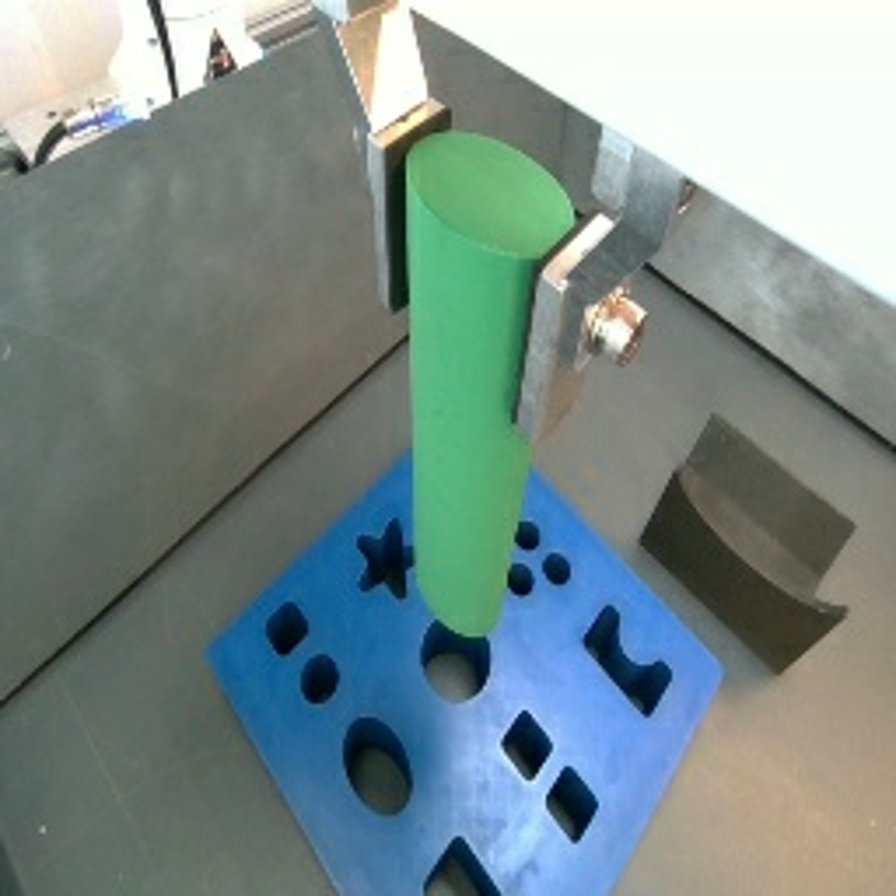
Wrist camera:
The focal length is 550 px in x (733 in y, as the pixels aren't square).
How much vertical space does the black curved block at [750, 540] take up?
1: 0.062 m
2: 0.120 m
1: 0.062 m
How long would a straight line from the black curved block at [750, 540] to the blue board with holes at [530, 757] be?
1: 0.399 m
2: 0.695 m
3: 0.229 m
3: 0.229 m
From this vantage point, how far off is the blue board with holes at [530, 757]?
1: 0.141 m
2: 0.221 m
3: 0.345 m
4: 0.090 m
3: 0.345 m
